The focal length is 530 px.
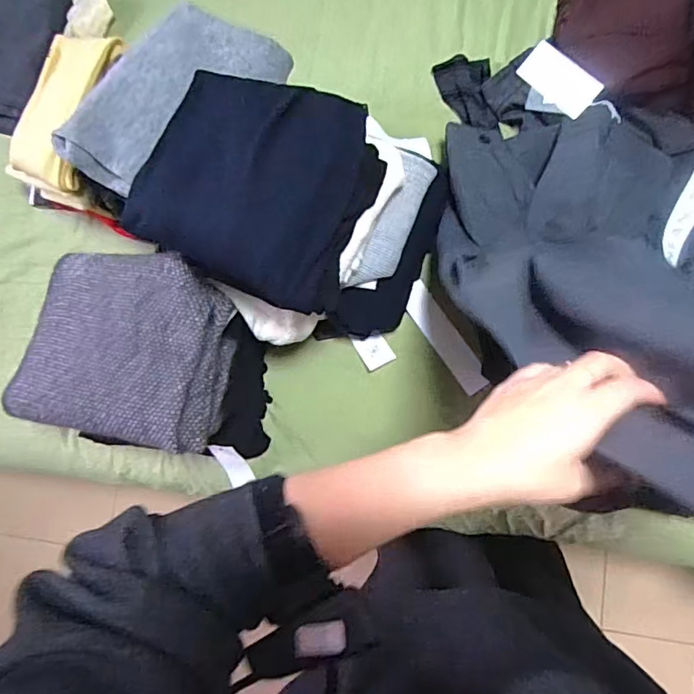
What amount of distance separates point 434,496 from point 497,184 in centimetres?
57.6

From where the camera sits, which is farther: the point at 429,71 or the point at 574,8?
the point at 429,71

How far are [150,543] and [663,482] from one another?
0.833 feet

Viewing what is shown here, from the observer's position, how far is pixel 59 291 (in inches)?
27.99

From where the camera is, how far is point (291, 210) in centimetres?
56.8

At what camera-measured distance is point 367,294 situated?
2.476 ft

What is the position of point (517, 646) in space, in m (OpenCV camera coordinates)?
(0.143, 0.251, 0.444)

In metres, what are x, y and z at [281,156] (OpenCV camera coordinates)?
(-0.071, -0.206, 0.572)

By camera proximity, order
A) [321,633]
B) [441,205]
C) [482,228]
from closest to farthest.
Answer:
[321,633]
[482,228]
[441,205]

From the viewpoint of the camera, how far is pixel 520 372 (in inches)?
14.47

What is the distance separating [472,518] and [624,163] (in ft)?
1.784

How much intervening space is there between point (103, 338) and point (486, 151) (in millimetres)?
588

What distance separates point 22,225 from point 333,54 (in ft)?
1.990

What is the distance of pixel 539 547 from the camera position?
2.950ft

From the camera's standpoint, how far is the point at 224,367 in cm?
71.8

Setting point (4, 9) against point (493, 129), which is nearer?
point (493, 129)

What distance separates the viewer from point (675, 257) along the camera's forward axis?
0.762m

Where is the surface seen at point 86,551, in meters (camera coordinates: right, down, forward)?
(-0.133, 0.104, 0.269)

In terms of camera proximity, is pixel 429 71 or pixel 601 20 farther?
pixel 429 71

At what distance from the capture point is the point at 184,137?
612 mm

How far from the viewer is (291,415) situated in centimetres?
82.5

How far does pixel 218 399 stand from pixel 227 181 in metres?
0.283

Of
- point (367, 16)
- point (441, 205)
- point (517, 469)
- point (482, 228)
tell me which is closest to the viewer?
point (517, 469)
